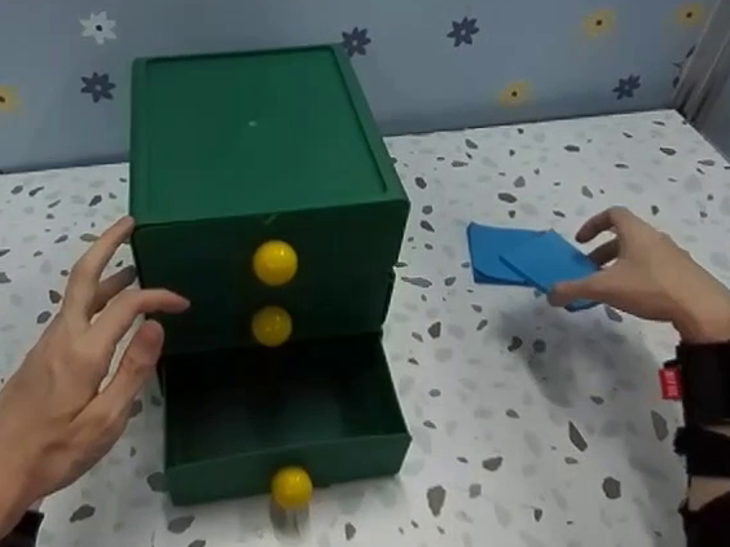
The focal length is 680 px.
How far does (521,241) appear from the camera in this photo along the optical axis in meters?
0.673

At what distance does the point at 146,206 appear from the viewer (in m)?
0.431

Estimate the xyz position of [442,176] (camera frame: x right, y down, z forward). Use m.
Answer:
(0.090, -0.116, 0.819)

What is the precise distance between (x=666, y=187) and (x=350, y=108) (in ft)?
1.591

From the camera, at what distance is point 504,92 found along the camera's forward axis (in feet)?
2.915

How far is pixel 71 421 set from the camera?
1.146 ft

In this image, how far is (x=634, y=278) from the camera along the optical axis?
0.528 m

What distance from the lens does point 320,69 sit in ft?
1.814

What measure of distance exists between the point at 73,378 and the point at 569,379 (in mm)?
452

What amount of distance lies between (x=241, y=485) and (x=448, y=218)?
0.376m

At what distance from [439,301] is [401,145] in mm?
246

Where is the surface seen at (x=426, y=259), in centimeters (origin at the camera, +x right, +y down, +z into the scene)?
(6.2, -1.7, 73.2)

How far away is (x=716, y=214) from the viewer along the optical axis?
82.4 cm

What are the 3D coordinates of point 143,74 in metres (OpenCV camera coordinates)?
(-0.178, -0.162, 0.523)

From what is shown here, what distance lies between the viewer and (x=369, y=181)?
0.466 meters

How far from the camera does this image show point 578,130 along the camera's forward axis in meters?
0.904
